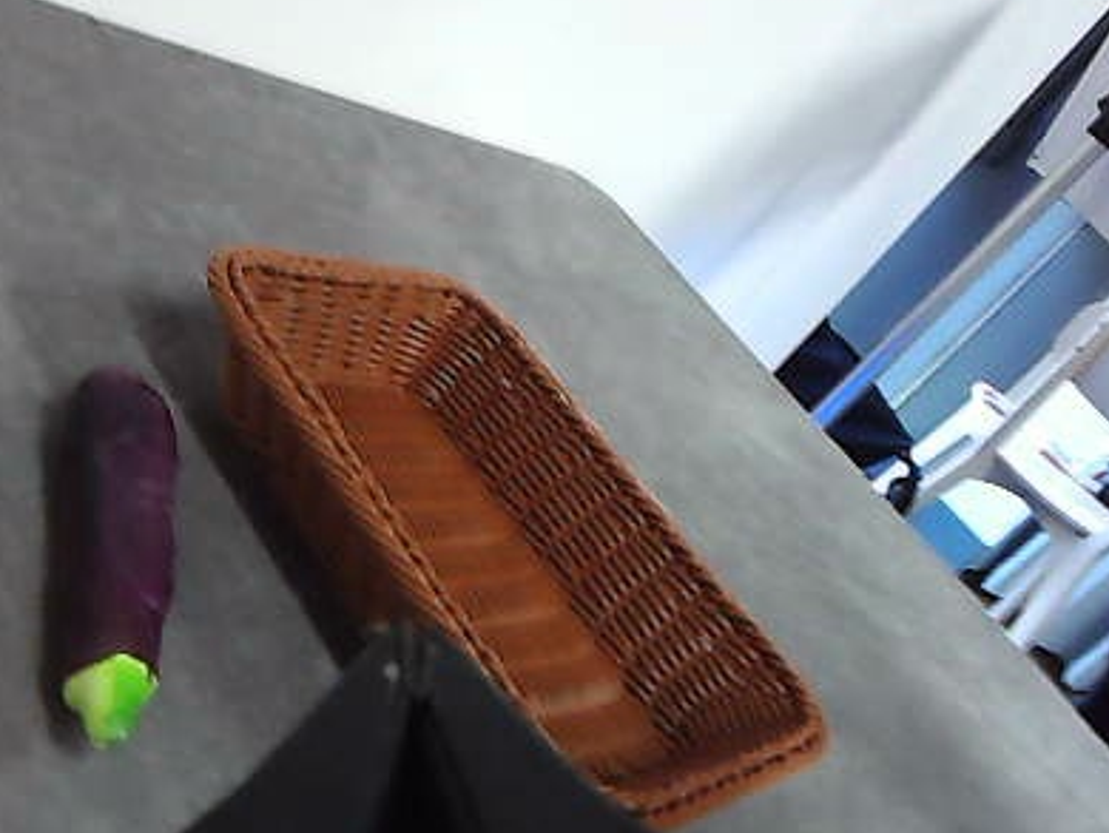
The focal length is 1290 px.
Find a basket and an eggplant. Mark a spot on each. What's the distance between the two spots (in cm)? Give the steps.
Basket: pixel (442, 473), depth: about 63.5 cm
Eggplant: pixel (115, 453), depth: about 45.2 cm
Offset in the image plane: about 12.0 cm
Depth offset = 63.5 - 45.2 = 18.3 cm
Total distance = sqrt(offset in the image plane^2 + depth offset^2) = sqrt(12.0^2 + 18.3^2) = 21.9 cm
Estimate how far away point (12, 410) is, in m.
0.488
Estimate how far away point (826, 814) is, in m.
0.616
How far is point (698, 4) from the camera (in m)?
1.076
